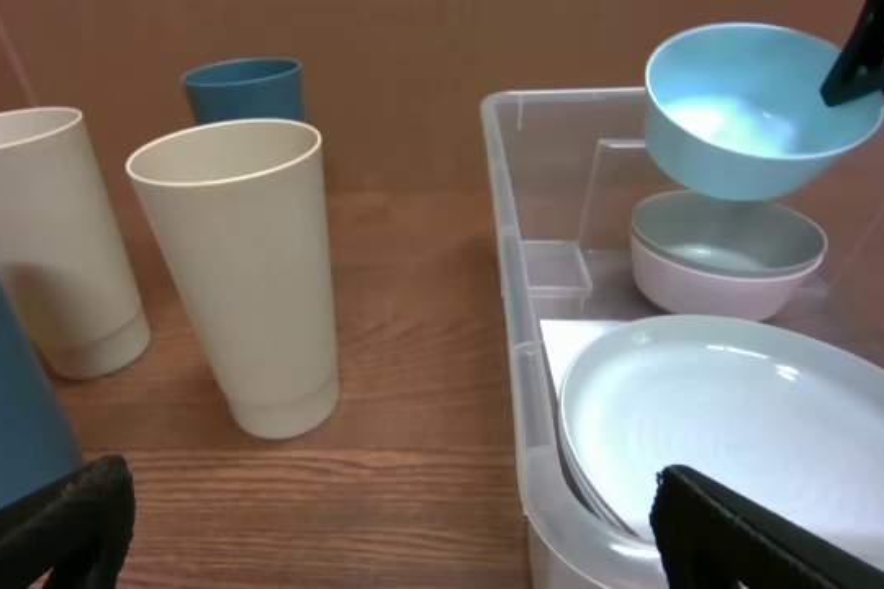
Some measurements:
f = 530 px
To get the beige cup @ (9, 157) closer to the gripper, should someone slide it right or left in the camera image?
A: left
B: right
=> B: right
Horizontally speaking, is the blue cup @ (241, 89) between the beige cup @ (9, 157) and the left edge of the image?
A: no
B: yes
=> A: no
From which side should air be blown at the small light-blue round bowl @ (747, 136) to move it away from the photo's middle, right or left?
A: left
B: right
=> A: left
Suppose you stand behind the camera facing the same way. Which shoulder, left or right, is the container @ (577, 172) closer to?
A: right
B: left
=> A: right
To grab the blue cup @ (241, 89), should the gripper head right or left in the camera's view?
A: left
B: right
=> A: left
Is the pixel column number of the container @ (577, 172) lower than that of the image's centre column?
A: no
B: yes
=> A: no
